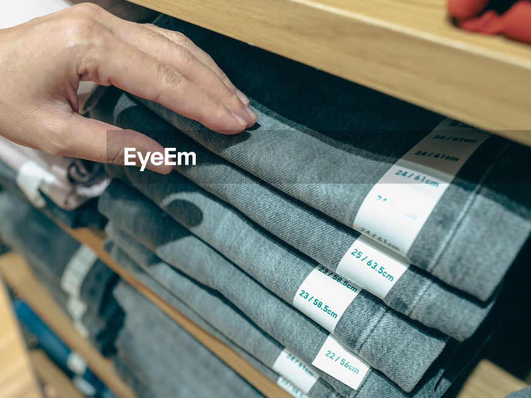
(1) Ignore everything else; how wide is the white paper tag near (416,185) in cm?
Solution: To grasp the white paper tag near (416,185), the gripper must open about 3.3 centimetres.
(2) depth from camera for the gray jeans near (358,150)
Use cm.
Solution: The gray jeans near (358,150) has a depth from the camera of 34.8 centimetres.
